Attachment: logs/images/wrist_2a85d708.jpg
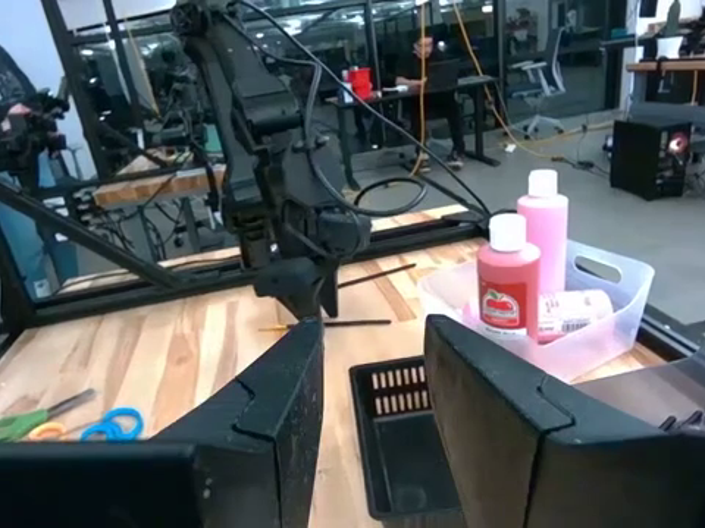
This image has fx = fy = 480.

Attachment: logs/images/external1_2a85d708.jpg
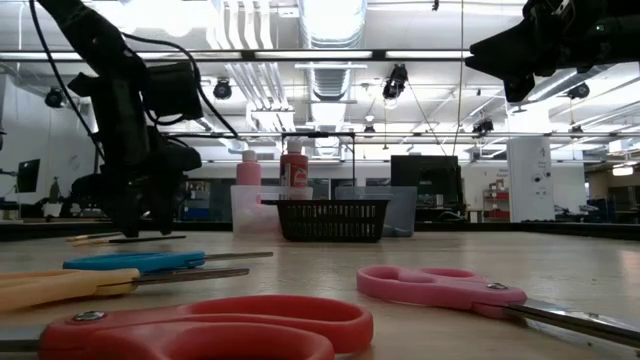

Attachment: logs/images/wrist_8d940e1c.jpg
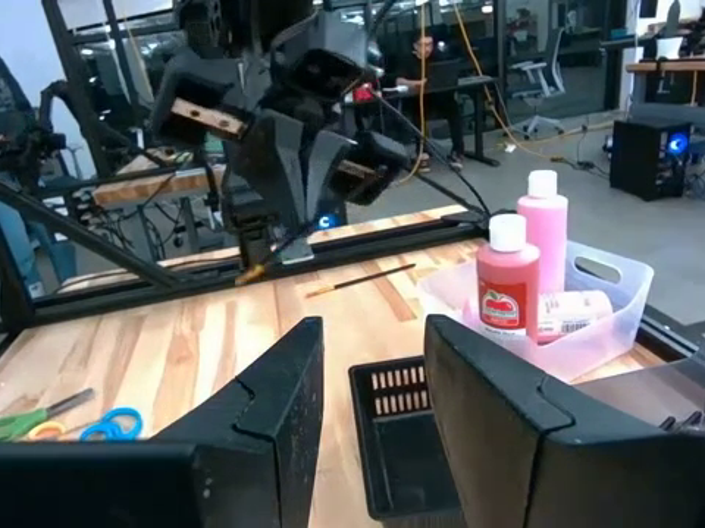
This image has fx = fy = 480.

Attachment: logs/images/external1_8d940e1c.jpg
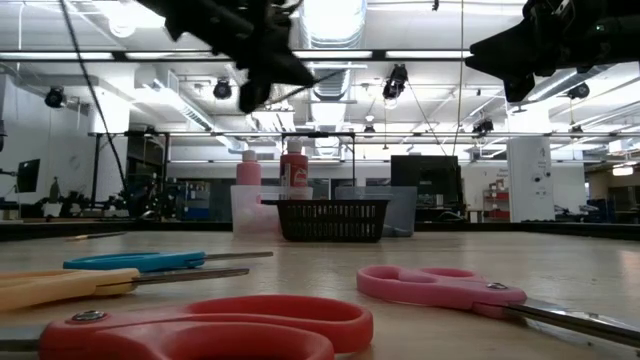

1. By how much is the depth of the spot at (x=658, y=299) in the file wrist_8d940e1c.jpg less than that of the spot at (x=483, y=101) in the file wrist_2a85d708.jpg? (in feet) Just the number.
7.3
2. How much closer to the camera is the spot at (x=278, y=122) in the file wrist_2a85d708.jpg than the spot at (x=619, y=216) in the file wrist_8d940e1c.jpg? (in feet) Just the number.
8.6
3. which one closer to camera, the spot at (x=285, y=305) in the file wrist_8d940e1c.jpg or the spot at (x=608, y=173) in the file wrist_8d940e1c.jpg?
spot at (x=285, y=305) in the file wrist_8d940e1c.jpg
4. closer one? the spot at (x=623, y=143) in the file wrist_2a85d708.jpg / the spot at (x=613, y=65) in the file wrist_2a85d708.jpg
spot at (x=623, y=143) in the file wrist_2a85d708.jpg
